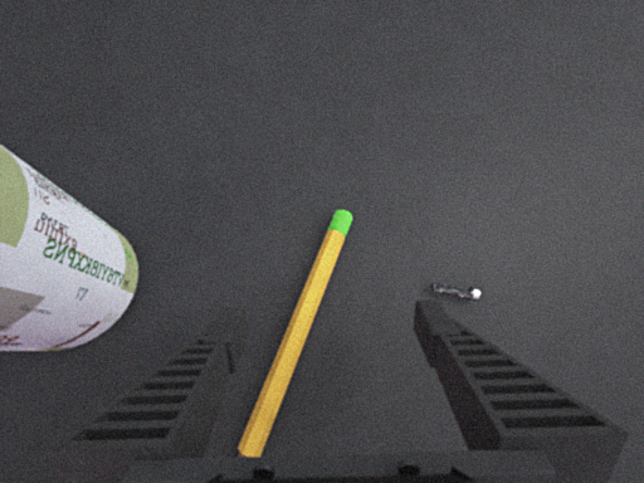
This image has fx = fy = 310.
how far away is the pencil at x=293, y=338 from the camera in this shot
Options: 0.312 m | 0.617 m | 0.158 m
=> 0.158 m
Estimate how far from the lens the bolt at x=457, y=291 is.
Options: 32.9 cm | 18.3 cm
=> 18.3 cm
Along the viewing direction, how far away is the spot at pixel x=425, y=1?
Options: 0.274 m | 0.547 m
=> 0.274 m
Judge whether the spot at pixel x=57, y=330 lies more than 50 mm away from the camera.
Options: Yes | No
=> Yes
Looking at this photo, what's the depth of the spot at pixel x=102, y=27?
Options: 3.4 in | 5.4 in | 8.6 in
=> 8.6 in
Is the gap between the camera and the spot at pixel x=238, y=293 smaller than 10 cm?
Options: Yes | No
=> No
